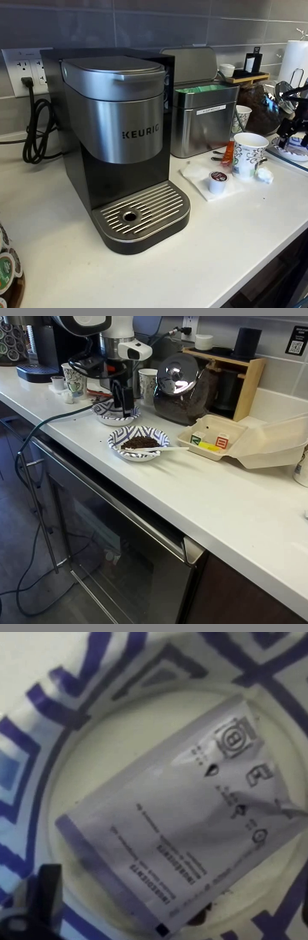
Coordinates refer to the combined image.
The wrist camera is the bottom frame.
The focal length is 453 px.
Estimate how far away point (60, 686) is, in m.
0.12
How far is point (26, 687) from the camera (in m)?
0.15
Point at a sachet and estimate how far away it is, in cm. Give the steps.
Pixel: (174, 821)
Opposite edges: (97, 889), (272, 761)
Size in pixels = sqrt((272 - 97)**2 + (889 - 761)**2) = 217 px
Real size ~ 7.9 cm
Distance from the camera = focal length * real size / size in pixels = 453 * 7.9 / 217 = 16.5 cm
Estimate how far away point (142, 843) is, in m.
0.17
